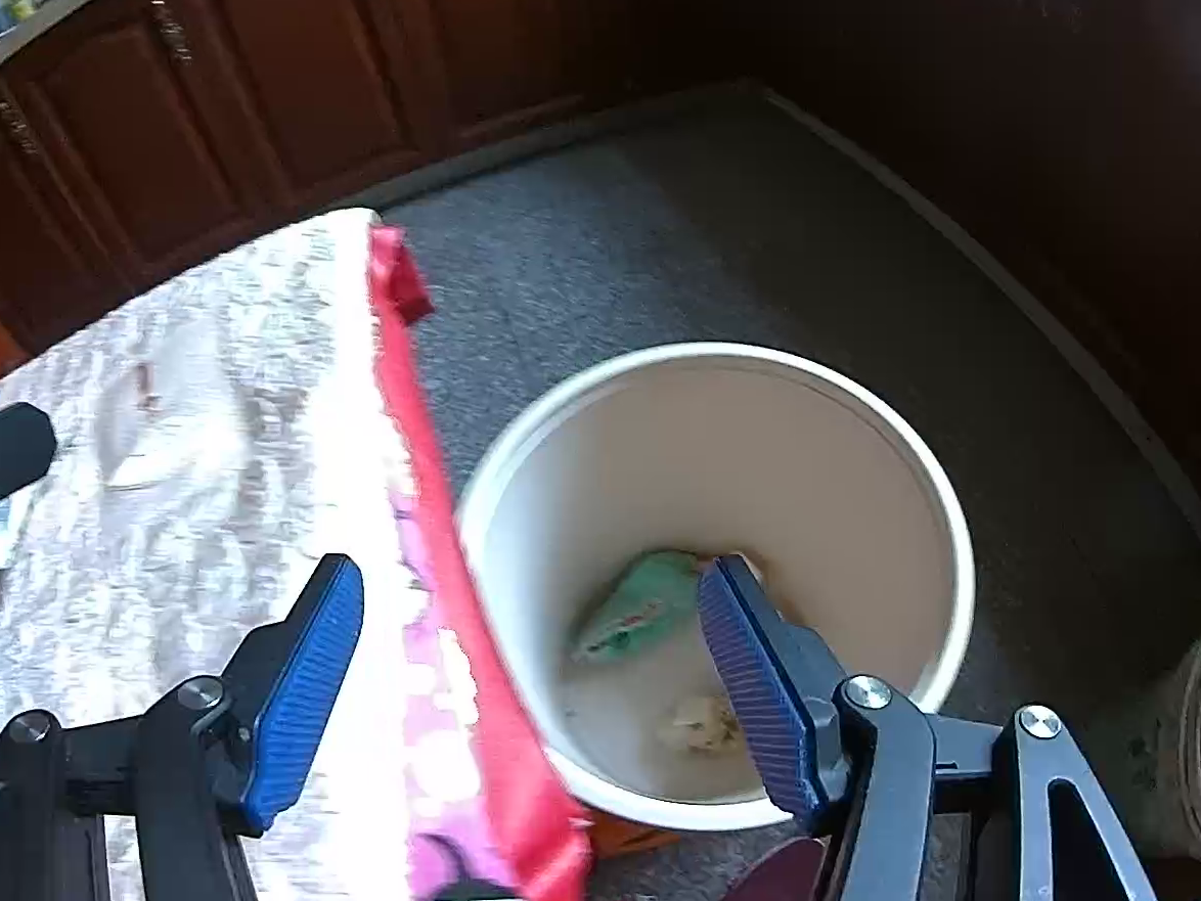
Find a green wrapper and give the pixel.
=> <635, 605>
Where in the image do you see a cream round bin, and how far from the camera (in centimeters)?
=> <903, 455>, 30.8 centimetres
How far from the camera would you say the crumpled beige scrap seen at <707, 724> is in centimeters?
=> 44.7 centimetres
